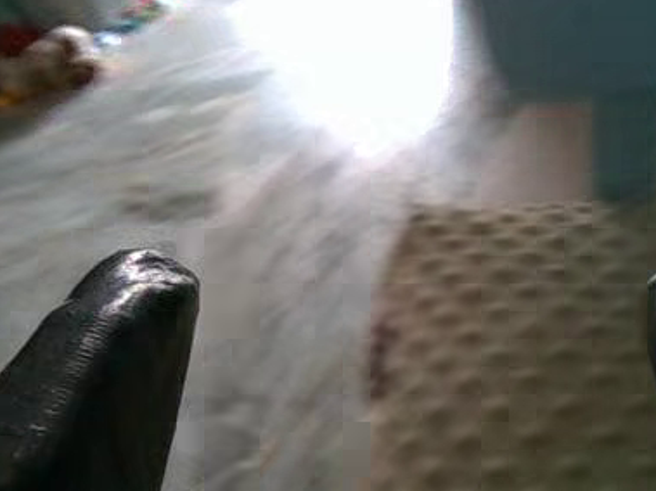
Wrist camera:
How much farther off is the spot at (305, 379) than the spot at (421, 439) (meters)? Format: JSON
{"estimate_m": 0.582}
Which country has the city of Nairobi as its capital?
Kenya
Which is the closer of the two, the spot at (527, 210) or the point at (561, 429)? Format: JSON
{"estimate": "point at (561, 429)"}
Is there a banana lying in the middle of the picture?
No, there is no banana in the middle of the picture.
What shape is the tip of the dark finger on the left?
The tip is rounded and blunt.
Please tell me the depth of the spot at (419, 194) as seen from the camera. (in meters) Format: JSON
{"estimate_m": 1.053}
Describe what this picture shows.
A blurry close view shows a dark gripper finger over a pale, streaky surface with a bright glare at the top and a bumpy tan material on the right.
